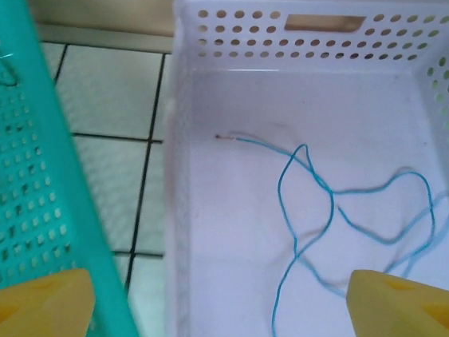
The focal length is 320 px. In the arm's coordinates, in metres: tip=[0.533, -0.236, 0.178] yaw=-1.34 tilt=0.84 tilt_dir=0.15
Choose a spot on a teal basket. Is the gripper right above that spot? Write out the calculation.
Teal basket: at (31, 225)
Where the gripper would land: (199, 289)
Offset right in the picture ≈ -0.137 m
Offset up in the picture ≈ 0.048 m
Picture right, in the arm's axes = (cos(yaw), sin(yaw)) = (cos(-1.34), sin(-1.34)) = (0.229, -0.973)
Picture up, in the arm's axes = (-sin(yaw), cos(yaw)) = (0.973, 0.229)
Move = offset right × picture right + offset up × picture up = -0.137 × (0.229, -0.973) + 0.048 × (0.973, 0.229) = (0.015, 0.144) m
Goal = tip + move = (0.533, -0.236) + (0.015, 0.144) = (0.548, -0.092) m
Length of the move = √(0.015² + 0.144²) = 0.145 m
Lined up (within 0.02 m)? 0.145 ≥ 0.02, so no
